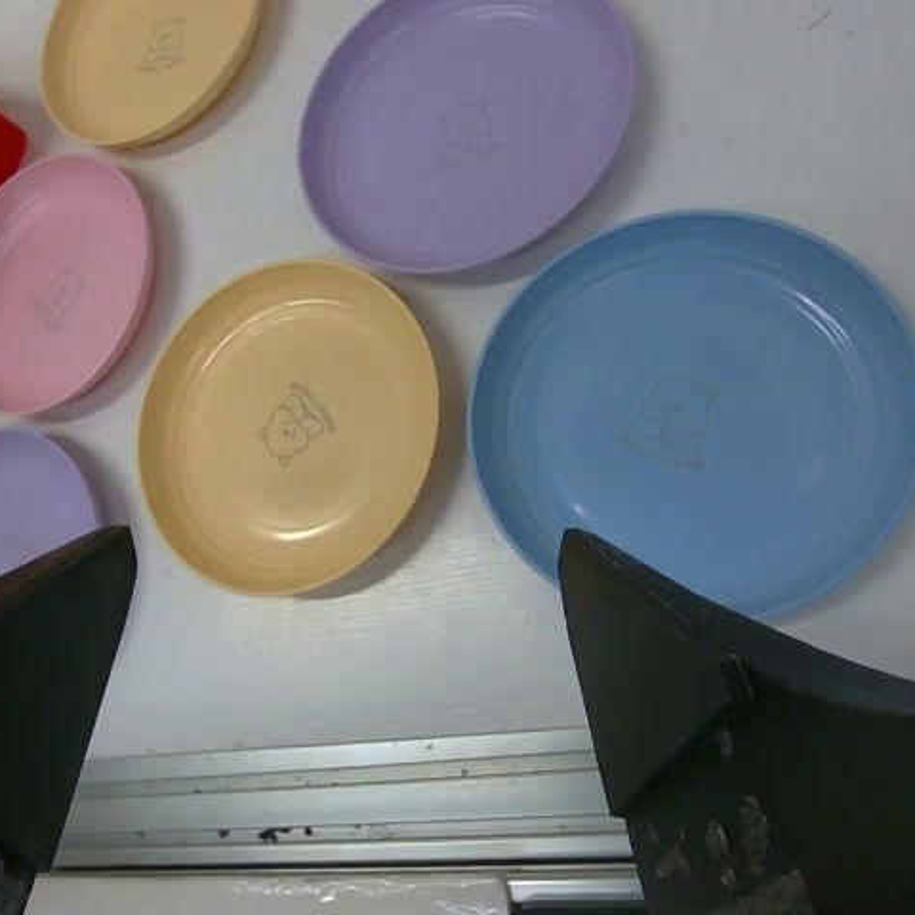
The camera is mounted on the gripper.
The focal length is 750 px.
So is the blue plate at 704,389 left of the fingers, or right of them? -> Right.
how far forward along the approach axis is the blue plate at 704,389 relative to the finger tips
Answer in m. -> 0.177 meters from the fingertips.
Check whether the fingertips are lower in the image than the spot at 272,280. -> Yes.
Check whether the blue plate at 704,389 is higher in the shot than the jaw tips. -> Yes.
